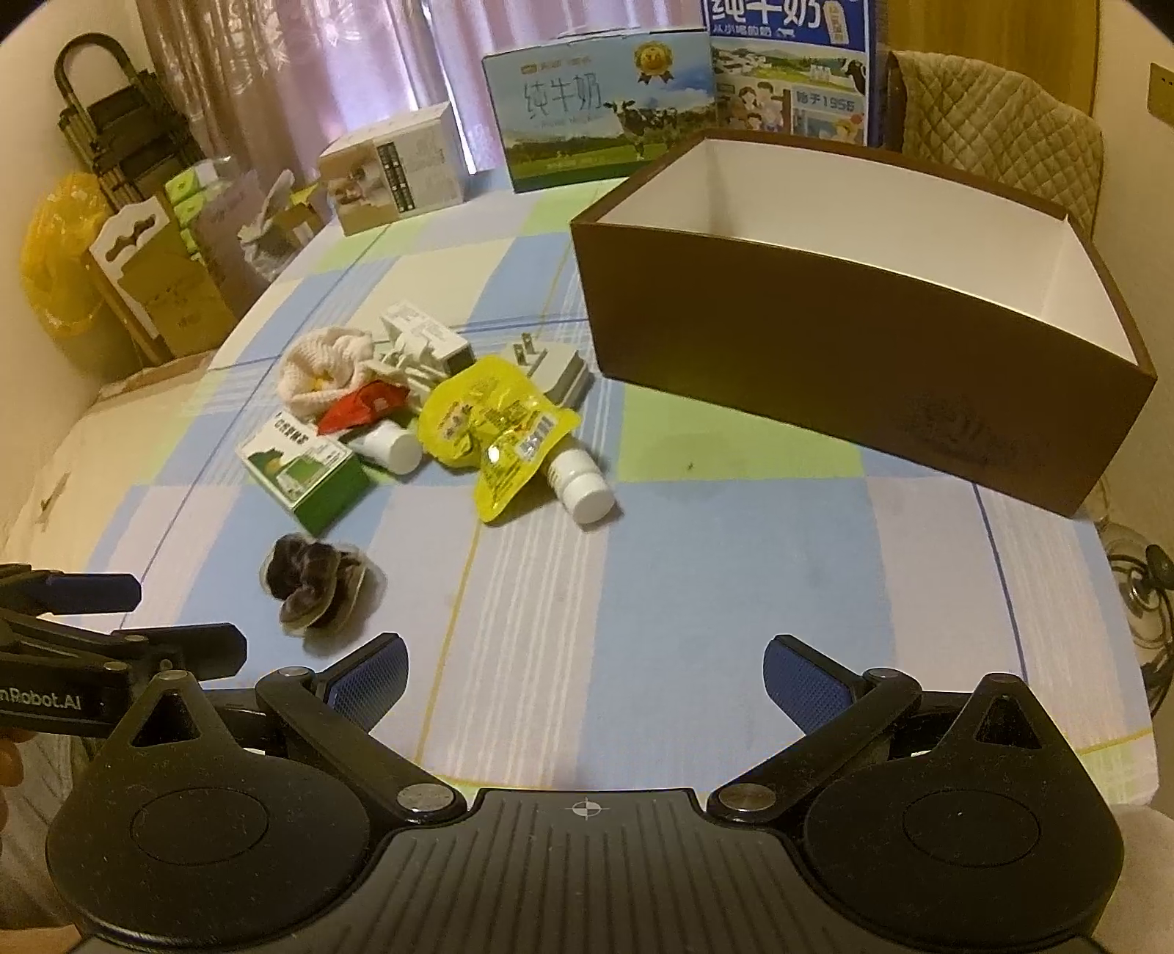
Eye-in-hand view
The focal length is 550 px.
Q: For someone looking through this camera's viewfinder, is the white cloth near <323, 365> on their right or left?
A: left
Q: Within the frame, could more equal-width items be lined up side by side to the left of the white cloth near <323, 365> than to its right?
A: no
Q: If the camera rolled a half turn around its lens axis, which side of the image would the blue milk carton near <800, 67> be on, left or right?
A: left
